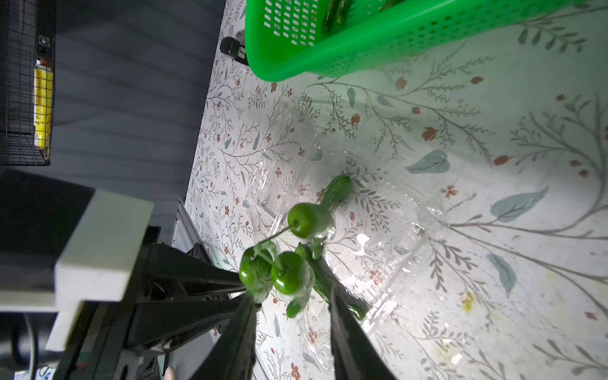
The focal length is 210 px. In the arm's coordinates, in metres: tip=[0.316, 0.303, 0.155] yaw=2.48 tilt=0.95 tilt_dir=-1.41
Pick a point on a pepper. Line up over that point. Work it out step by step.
Pepper: pixel (326, 280)
Where the gripper would land: (408, 261)
Error right in the image ≈ -0.090 m
Error up in the image ≈ -0.032 m
Image right, in the arm's axes = (cos(yaw), sin(yaw)) = (cos(2.48), sin(2.48)) = (-0.789, 0.614)
Image up, in the arm's axes = (-sin(yaw), cos(yaw)) = (-0.614, -0.789)
Move = error right · image right + error up · image up = -0.090 · (-0.789, 0.614) + (-0.032) · (-0.614, -0.789) = (0.091, -0.030) m
Goal = tip + move = (0.316, 0.303) + (0.091, -0.030) = (0.407, 0.273) m
Length of the move = √(0.091² + (-0.030)²) = 0.096 m
Lined up before moving (within 0.02 m)? 0.096 ≥ 0.02, so no
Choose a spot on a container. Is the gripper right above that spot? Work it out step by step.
Container: pixel (387, 218)
Where the gripper would land: (408, 261)
Error right in the image ≈ -0.017 m
Error up in the image ≈ 0.036 m
Image right, in the arm's axes = (cos(yaw), sin(yaw)) = (cos(2.48), sin(2.48)) = (-0.789, 0.614)
Image up, in the arm's axes = (-sin(yaw), cos(yaw)) = (-0.614, -0.789)
Move = error right · image right + error up · image up = -0.017 · (-0.789, 0.614) + 0.036 · (-0.614, -0.789) = (-0.009, -0.039) m
Goal = tip + move = (0.316, 0.303) + (-0.009, -0.039) = (0.307, 0.264) m
Length of the move = √((-0.009)² + (-0.039)²) = 0.040 m
Lined up (within 0.02 m)? 0.040 ≥ 0.02, so no
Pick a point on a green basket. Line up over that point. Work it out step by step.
Green basket: pixel (290, 46)
Where the gripper would land: (408, 261)
Error right in the image ≈ -0.096 m
Error up in the image ≈ 0.221 m
Image right, in the arm's axes = (cos(yaw), sin(yaw)) = (cos(2.48), sin(2.48)) = (-0.789, 0.614)
Image up, in the arm's axes = (-sin(yaw), cos(yaw)) = (-0.614, -0.789)
Move = error right · image right + error up · image up = -0.096 · (-0.789, 0.614) + 0.221 · (-0.614, -0.789) = (-0.060, -0.233) m
Goal = tip + move = (0.316, 0.303) + (-0.060, -0.233) = (0.256, 0.070) m
Length of the move = √((-0.060)² + (-0.233)²) = 0.241 m
Lined up before moving (within 0.02 m)? 0.241 ≥ 0.02, so no
